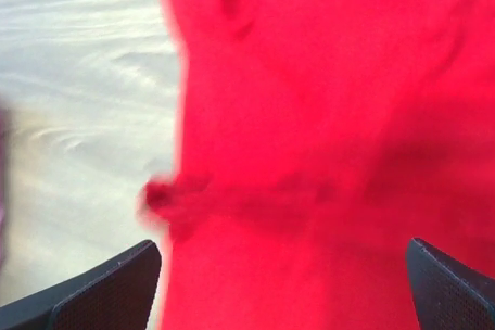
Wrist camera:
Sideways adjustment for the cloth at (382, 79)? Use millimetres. Right: 50 mm.
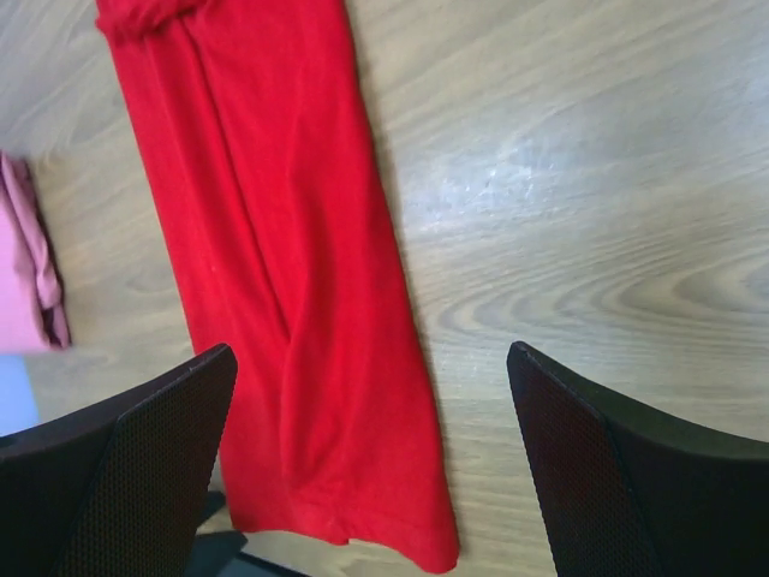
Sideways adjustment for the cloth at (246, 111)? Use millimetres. Left: 80 mm.
